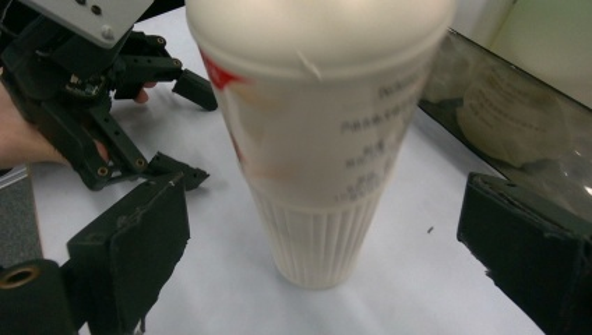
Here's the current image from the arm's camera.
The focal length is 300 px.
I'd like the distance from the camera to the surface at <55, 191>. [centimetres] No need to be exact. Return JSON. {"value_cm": 24}
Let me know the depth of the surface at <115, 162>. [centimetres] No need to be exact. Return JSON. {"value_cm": 20}
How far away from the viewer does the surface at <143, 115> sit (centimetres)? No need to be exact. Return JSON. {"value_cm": 28}
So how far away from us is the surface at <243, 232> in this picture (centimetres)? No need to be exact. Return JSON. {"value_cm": 21}
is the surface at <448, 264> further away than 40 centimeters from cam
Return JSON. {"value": false}
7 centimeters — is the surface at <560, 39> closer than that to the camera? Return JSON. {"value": false}
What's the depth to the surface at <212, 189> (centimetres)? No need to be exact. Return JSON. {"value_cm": 23}
